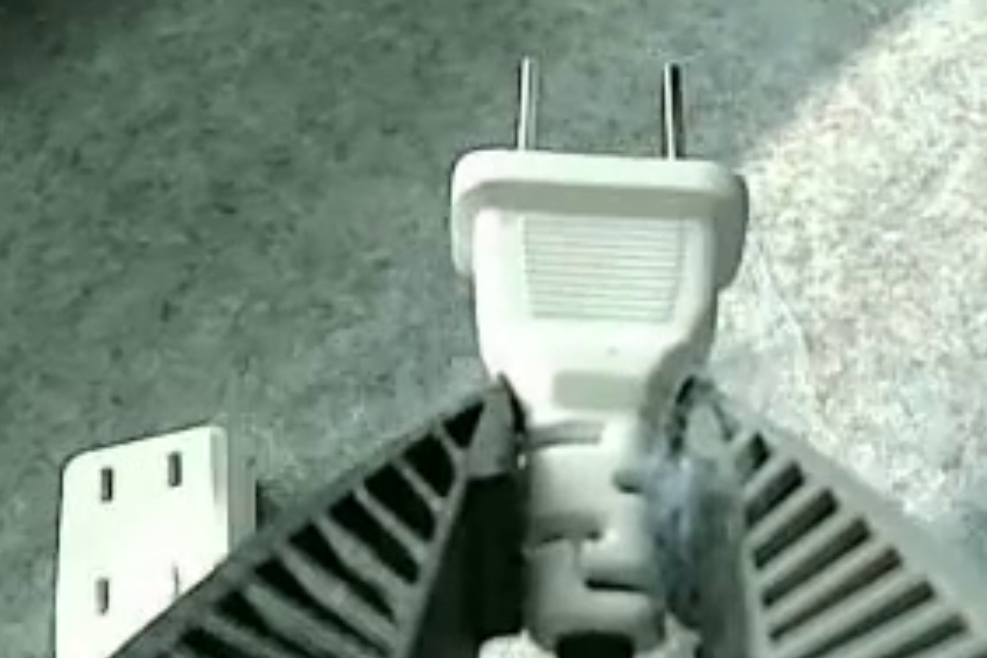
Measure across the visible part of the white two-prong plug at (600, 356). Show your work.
True size ≈ 3.9 cm
Edge pixels: (600, 155), (600, 631)
Size in pixels = 631 - 155 = 476 px
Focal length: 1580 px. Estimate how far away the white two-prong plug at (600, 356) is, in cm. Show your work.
Distance = focal length × true size / size in pixels = 1580 × 3.9 / 476 = 12.9 cm
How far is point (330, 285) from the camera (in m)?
0.327
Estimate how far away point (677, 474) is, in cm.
12.3
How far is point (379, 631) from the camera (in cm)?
10.1
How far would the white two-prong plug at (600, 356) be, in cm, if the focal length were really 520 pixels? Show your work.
Distance = focal length × true size / size in pixels = 520 × 3.9 / 476 = 4.3 cm
